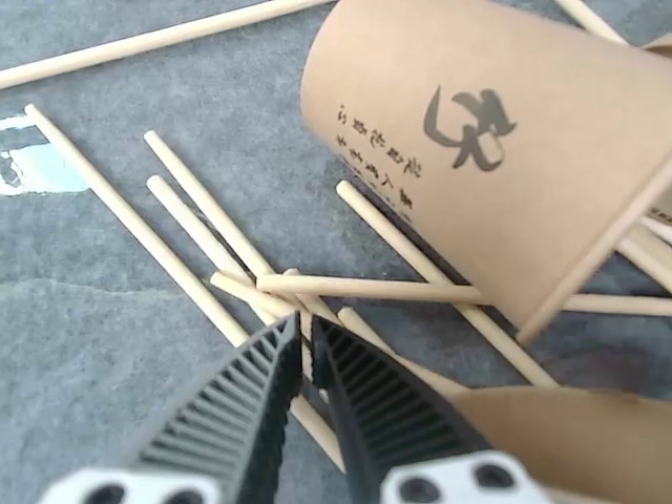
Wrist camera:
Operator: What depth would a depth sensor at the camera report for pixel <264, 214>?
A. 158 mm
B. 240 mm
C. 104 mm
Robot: A. 158 mm
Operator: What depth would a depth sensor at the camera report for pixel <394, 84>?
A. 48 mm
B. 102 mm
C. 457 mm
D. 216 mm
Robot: B. 102 mm
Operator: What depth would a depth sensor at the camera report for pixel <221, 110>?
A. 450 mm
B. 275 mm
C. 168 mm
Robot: C. 168 mm
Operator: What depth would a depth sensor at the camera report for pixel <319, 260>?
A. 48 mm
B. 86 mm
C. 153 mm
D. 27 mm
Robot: C. 153 mm
